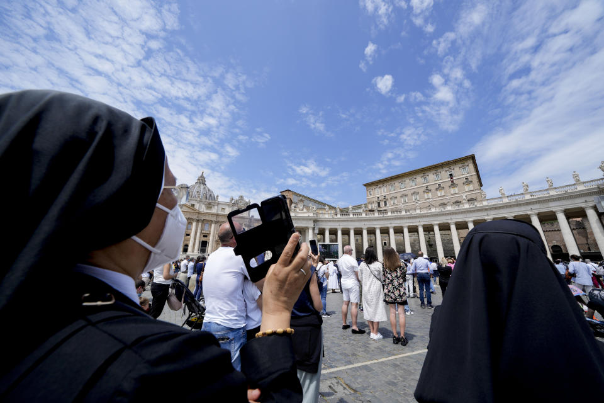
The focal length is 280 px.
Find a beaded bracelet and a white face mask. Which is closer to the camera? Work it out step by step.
Beaded bracelet: at (275, 332), depth ≈ 42.8 cm
White face mask: at (166, 239), depth ≈ 47.6 cm
Compare the depths: 42.8 < 47.6
Answer: beaded bracelet
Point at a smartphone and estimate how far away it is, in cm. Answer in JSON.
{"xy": [262, 234], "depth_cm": 56.1}
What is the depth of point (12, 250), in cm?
29.5
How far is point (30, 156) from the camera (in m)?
0.319
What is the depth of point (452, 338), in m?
0.550
